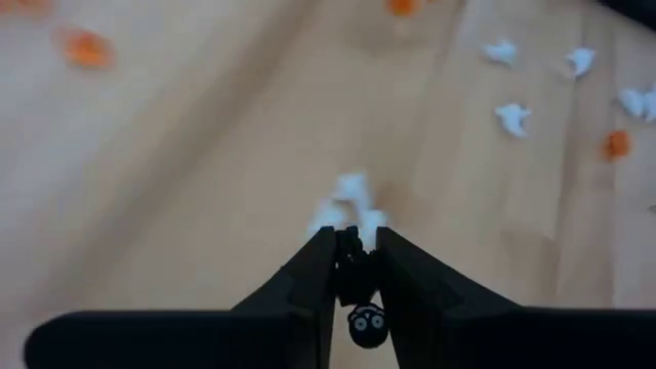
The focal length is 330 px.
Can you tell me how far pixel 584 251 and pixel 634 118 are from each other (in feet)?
0.602

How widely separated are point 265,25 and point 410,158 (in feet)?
0.530

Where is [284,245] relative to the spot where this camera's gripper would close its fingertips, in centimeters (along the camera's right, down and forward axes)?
(-3.8, 1.6, 9.1)

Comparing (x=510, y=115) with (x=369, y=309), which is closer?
(x=369, y=309)

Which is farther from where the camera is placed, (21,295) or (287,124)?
(287,124)

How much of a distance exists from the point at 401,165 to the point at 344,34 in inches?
5.21

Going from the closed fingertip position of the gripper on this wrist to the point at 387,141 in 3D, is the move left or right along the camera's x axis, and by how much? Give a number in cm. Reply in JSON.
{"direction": "right", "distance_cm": 3.3}

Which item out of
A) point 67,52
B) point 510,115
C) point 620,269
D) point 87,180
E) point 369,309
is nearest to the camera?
point 369,309

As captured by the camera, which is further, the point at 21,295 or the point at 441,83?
the point at 441,83

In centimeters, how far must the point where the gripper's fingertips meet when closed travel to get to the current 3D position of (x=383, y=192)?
12.6

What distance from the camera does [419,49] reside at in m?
0.303

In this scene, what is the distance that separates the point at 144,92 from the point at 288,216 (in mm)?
130

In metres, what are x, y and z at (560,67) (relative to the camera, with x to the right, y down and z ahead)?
(0.238, -0.125, 0.340)

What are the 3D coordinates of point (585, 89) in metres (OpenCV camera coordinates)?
(0.259, -0.099, 0.333)

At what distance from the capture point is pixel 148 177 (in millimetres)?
199

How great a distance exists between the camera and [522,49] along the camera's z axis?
0.337 meters

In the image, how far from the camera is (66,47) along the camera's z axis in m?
0.223

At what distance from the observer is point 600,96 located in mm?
334

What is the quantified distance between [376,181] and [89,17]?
0.782ft

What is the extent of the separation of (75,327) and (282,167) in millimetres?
190

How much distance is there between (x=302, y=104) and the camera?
24.8 centimetres

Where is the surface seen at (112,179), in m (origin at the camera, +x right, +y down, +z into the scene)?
(-0.128, -0.005, 0.194)

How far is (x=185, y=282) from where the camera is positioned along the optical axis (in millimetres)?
180

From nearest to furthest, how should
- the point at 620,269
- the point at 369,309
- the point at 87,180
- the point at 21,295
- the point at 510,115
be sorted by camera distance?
the point at 369,309
the point at 21,295
the point at 87,180
the point at 620,269
the point at 510,115

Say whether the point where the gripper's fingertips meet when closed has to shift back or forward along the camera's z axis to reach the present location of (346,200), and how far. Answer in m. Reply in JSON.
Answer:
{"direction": "forward", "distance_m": 0.108}

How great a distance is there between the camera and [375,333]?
0.084 meters

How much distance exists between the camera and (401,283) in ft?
0.259
